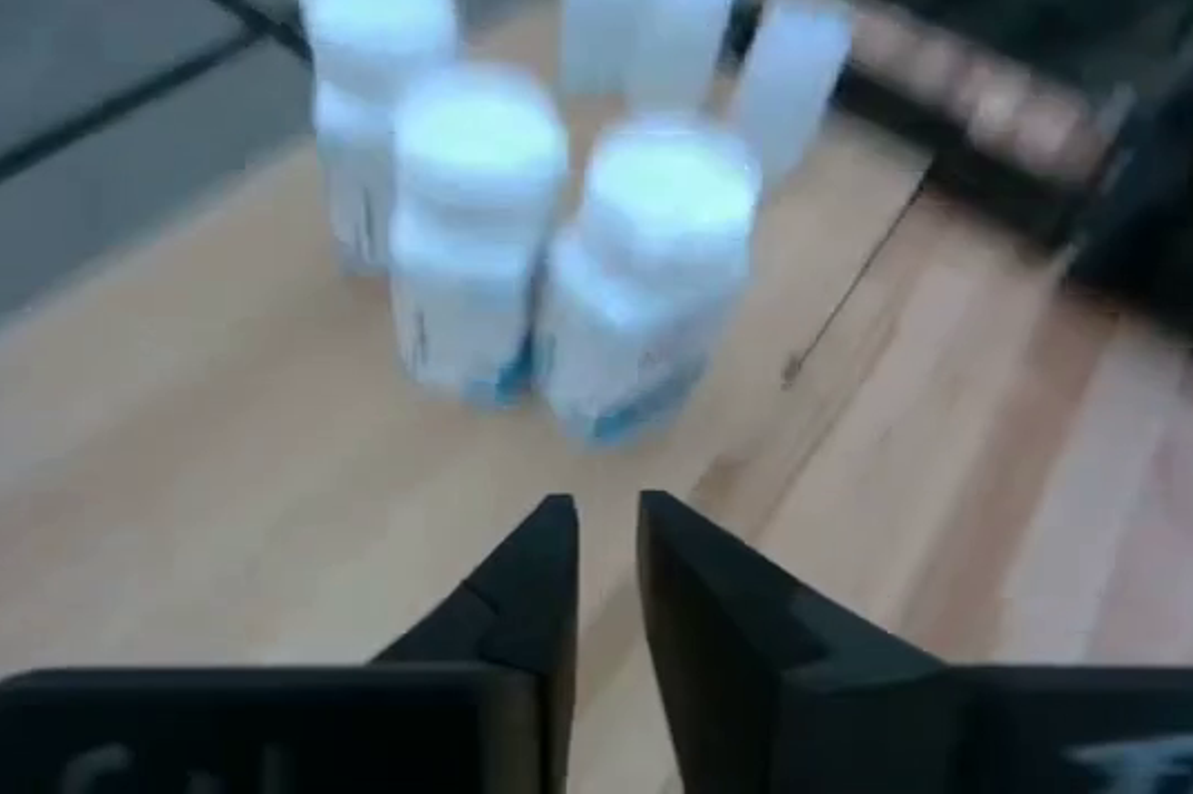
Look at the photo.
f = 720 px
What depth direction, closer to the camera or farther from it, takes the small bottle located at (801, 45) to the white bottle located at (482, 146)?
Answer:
closer
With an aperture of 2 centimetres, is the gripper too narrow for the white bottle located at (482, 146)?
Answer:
Yes
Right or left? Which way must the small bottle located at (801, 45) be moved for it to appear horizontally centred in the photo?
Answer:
left
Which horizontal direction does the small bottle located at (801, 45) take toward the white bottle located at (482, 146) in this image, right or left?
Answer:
left
